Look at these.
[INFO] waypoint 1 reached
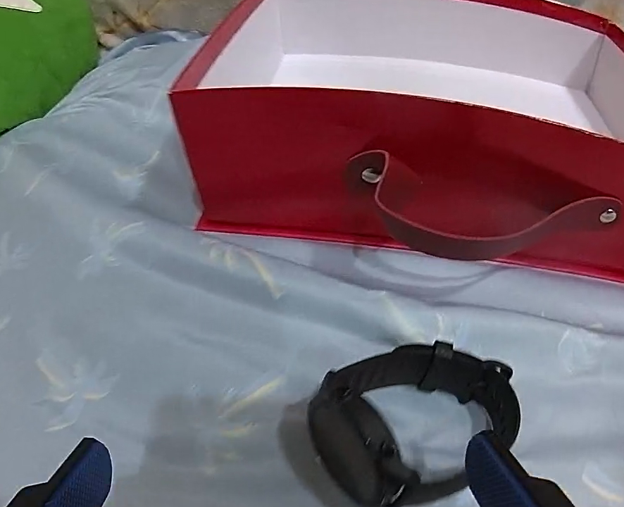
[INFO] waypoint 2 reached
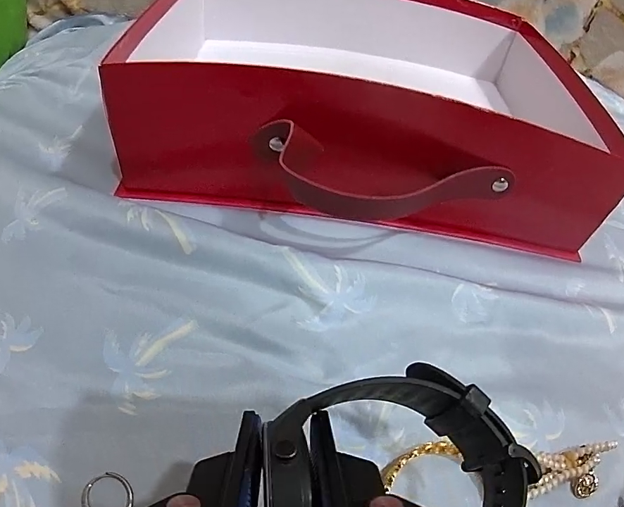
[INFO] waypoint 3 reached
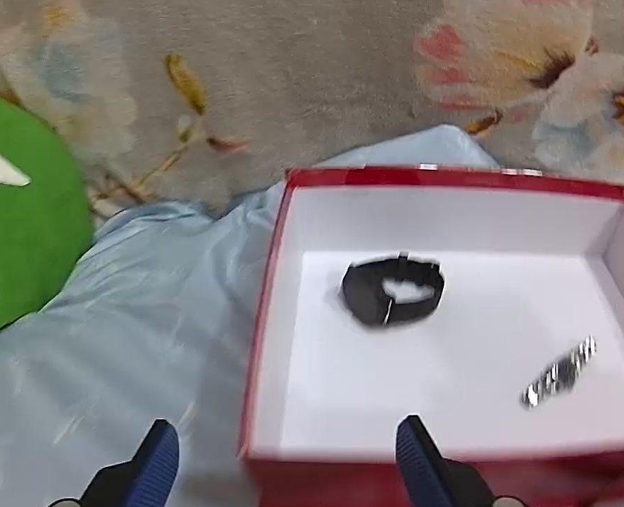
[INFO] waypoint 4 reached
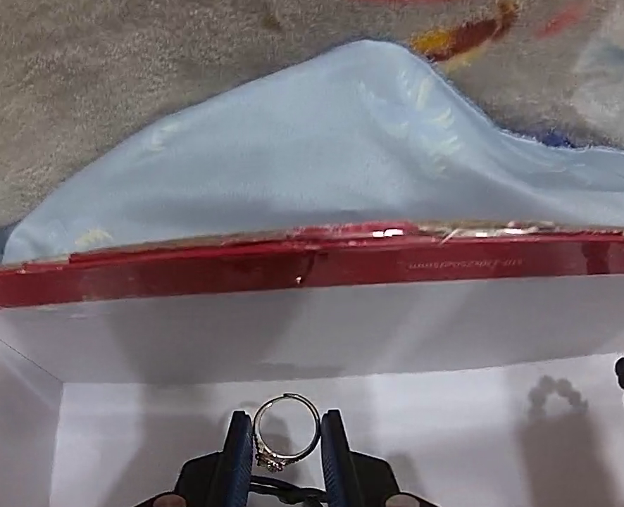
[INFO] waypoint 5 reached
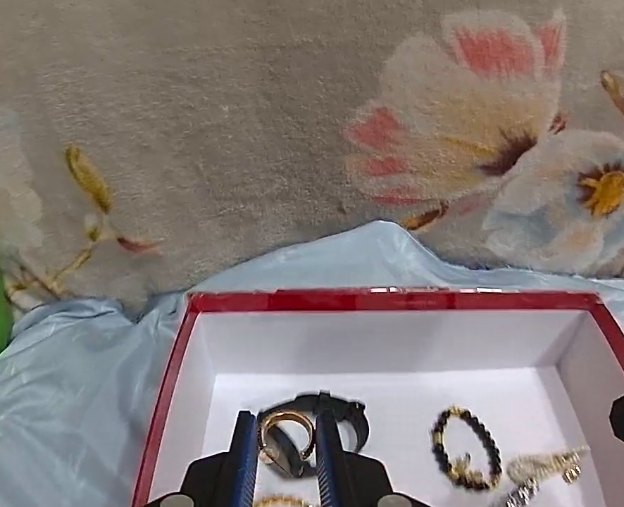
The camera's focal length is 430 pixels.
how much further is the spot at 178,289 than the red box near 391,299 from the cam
Around 11.5 cm, I think.
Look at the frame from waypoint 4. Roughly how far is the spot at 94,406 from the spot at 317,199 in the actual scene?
Looks like 12.8 cm.
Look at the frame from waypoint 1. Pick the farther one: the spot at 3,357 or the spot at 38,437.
The farther one is the spot at 3,357.
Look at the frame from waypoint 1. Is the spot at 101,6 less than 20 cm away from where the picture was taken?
Nope
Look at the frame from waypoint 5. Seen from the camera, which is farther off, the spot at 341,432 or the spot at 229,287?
It would be the spot at 229,287.
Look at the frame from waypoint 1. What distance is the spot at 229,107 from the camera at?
The spot at 229,107 sits about 18.8 cm away.
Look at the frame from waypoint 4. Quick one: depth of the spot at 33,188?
The camera is 19.7 cm from the spot at 33,188.
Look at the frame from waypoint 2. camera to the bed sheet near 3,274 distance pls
19.4 cm from the camera.
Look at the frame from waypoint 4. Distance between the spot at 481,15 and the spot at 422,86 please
Just about 4.1 cm.
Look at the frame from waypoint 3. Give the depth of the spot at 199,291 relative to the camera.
That's 35.8 cm.
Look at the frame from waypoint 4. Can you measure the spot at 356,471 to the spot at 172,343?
7.5 cm or so.
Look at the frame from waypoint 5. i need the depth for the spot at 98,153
Roughly 31.8 cm from the viewpoint.
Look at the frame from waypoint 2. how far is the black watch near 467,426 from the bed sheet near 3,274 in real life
23.4 cm or so.
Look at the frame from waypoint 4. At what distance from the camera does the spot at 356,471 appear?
Roughly 8.8 cm from the viewpoint.
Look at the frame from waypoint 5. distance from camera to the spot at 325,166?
Roughly 34.8 cm.
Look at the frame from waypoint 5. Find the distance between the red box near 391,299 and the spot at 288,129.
~14.9 cm
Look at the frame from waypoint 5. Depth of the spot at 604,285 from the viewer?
39.8 cm from the camera.
